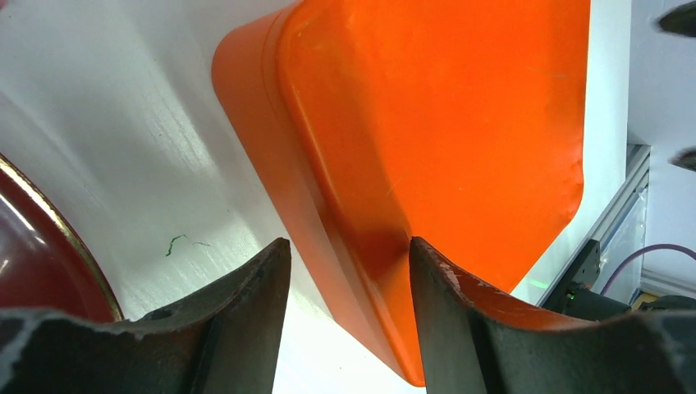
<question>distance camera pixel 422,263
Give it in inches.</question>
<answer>About 4.7 inches from the camera.</answer>
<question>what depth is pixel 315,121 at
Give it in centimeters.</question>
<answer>Roughly 10.9 centimeters from the viewpoint.</answer>
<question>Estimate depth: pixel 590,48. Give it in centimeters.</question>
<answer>It's about 34.9 centimeters away.</answer>
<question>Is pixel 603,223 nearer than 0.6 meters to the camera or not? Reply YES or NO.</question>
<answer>YES</answer>
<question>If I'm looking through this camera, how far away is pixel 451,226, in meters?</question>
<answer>Somewhere near 0.163 meters.</answer>
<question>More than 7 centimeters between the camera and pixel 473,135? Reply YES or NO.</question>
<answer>YES</answer>
